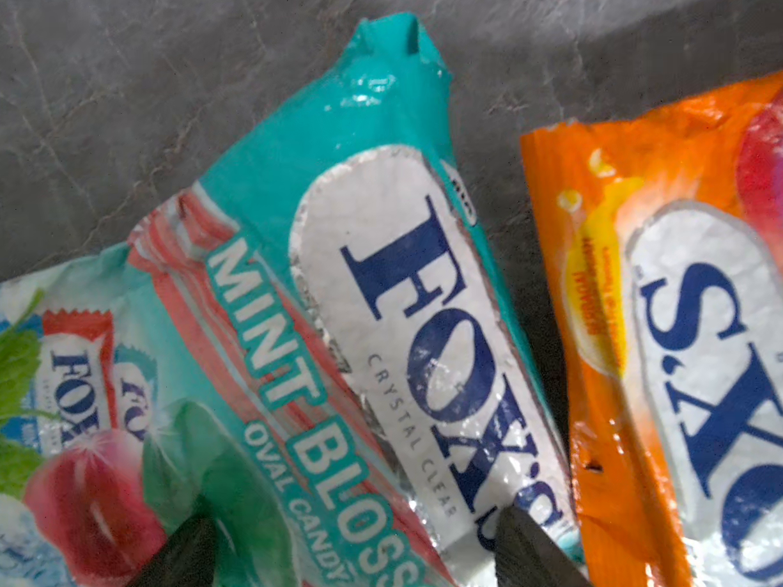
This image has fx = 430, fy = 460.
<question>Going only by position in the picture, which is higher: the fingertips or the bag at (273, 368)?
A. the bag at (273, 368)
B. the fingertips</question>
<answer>A</answer>
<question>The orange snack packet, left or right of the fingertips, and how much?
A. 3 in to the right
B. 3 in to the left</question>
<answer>A</answer>
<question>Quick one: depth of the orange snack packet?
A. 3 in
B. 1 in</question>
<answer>A</answer>
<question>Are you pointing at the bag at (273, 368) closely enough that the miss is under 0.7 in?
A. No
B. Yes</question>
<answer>A</answer>
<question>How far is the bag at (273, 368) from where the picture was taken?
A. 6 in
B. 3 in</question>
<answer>B</answer>
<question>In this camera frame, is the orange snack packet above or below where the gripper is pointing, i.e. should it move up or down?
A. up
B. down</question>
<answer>A</answer>
